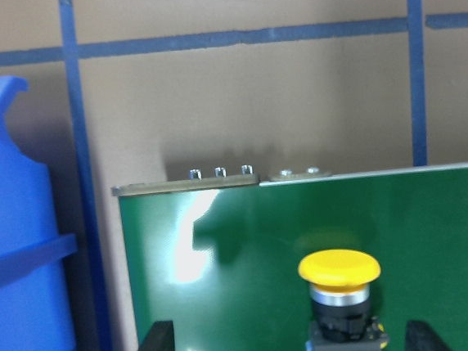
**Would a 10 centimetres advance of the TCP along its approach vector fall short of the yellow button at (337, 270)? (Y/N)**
N

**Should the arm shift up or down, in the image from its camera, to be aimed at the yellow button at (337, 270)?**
up

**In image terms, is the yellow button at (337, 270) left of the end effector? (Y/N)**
N

